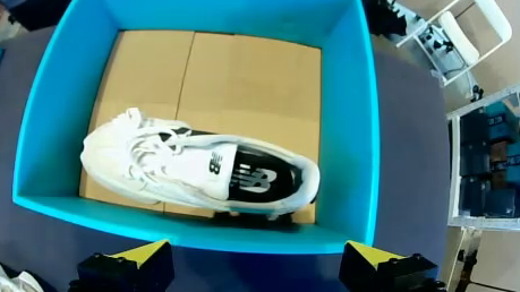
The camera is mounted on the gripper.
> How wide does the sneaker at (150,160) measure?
7.0 cm
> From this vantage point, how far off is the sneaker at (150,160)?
22.5 cm
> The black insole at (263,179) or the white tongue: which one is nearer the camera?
the white tongue
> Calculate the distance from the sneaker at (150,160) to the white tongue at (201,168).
5.8 cm
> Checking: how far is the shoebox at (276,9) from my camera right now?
28.4 cm
